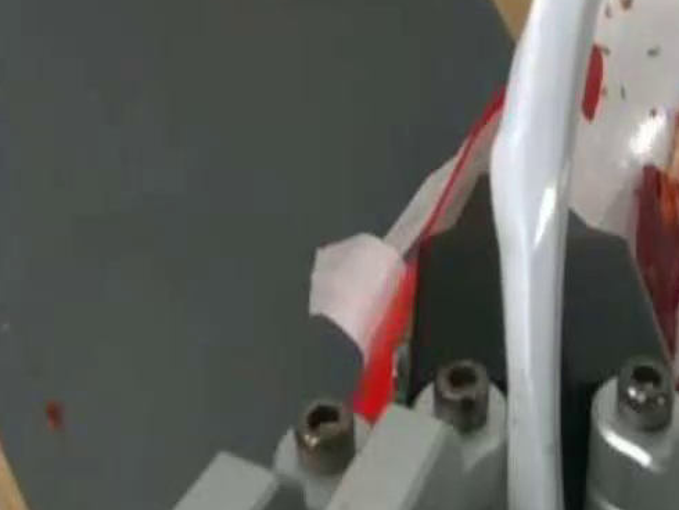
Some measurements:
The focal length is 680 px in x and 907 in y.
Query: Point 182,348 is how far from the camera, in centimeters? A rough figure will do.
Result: 44 cm
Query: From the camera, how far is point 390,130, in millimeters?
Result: 487 mm
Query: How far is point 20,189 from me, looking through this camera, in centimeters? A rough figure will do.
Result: 44 cm
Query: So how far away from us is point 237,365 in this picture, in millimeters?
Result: 438 mm
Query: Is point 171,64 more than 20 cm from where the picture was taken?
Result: yes
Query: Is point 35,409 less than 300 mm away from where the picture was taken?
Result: no
